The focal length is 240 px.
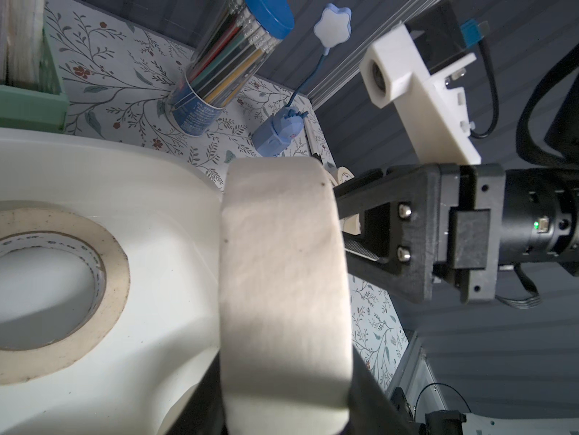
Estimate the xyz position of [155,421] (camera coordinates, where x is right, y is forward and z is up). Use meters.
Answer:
(-0.125, 0.224, -0.177)

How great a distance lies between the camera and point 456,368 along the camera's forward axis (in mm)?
686

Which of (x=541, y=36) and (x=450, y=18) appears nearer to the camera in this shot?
(x=450, y=18)

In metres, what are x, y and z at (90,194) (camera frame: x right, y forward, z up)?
(-0.187, 0.224, 0.020)

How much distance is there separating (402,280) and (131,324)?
0.248 metres

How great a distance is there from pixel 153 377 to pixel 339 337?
0.250 meters

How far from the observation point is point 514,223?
14.0cm

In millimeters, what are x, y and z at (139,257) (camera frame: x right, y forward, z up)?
(-163, 261, -40)

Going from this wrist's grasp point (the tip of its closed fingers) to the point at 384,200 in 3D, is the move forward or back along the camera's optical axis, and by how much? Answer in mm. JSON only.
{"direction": "forward", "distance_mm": 42}

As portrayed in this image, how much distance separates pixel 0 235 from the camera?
0.170 meters

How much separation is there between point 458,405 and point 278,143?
0.831m

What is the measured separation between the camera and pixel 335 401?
0.220 ft

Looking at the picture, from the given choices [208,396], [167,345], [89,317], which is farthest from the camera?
[167,345]

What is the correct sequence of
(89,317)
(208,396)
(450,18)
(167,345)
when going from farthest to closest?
(167,345), (89,317), (450,18), (208,396)

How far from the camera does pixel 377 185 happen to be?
139mm

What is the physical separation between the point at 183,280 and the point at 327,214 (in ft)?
0.860

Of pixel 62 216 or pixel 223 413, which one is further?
pixel 62 216

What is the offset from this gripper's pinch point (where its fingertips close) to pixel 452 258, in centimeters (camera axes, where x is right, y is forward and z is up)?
(8.5, 3.0, 3.1)

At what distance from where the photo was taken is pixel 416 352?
669mm

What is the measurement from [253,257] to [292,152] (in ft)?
1.726

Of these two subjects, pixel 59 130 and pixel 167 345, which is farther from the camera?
pixel 167 345

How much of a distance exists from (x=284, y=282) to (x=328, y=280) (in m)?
0.012

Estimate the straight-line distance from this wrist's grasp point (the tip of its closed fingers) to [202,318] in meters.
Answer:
0.224

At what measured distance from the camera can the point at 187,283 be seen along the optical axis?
0.288 metres

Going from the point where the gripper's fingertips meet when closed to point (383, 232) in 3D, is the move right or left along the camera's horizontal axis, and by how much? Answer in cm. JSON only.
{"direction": "right", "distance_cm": 5.8}

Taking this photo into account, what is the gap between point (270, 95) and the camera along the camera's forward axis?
1.937 ft

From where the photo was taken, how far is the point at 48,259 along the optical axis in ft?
0.689
